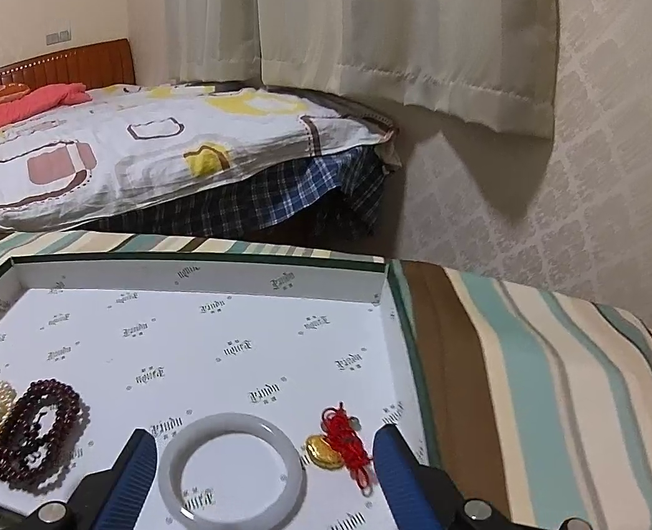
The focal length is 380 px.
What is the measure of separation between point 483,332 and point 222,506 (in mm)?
219

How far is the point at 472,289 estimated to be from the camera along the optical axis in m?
0.364

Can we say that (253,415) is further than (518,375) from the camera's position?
No

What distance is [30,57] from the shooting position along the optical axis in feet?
5.422

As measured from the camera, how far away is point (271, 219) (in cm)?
77.3

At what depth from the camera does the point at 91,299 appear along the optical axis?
0.267 metres

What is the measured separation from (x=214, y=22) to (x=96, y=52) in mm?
1562

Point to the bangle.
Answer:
[294,476]

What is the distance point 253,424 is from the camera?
0.185 meters

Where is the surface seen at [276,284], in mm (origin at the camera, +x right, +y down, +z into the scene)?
(-37, 14, 285)

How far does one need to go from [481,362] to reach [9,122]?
2.161 meters

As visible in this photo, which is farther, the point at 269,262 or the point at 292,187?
the point at 292,187

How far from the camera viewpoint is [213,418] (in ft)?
0.593

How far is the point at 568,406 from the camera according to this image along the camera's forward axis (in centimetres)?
21.9

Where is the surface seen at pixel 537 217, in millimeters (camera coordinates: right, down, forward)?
(432, -115, 689)

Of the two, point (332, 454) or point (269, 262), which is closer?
point (332, 454)

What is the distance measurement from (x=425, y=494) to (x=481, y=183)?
797mm

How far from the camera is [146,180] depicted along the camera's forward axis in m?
0.592

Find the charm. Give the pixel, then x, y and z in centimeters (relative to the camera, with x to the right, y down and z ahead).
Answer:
(337, 445), at (0.8, 8.9, 17.5)
